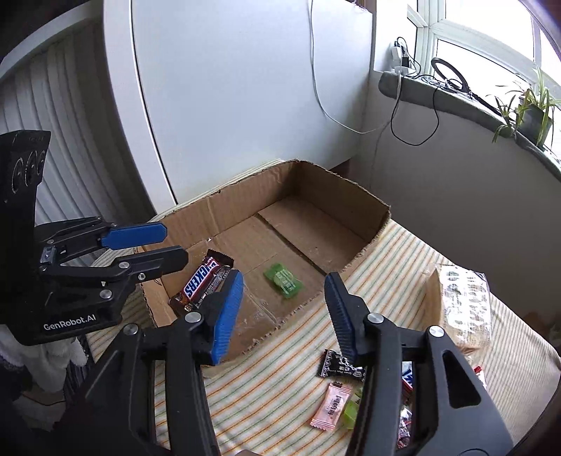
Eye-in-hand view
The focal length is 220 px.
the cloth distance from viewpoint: 0.15 m.
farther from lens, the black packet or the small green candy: The small green candy.
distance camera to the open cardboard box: 0.25 m.
